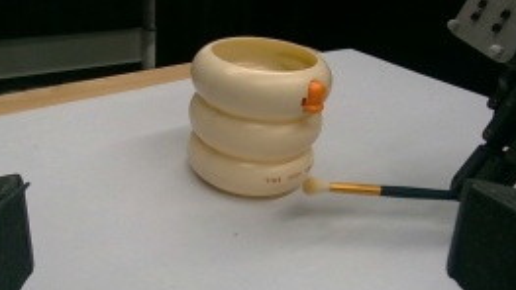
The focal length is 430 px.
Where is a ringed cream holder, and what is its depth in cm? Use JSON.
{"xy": [261, 77], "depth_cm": 27.6}
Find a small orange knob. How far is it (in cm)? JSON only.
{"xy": [316, 95], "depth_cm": 28.0}
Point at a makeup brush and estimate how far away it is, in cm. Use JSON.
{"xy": [316, 185], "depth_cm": 30.0}
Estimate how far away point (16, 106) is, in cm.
47.7
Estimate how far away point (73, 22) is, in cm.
168.8
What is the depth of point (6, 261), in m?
0.079
